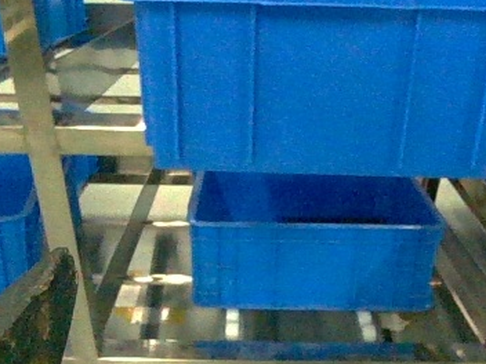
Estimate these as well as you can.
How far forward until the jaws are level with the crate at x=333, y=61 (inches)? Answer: 15
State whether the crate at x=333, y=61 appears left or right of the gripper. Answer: right
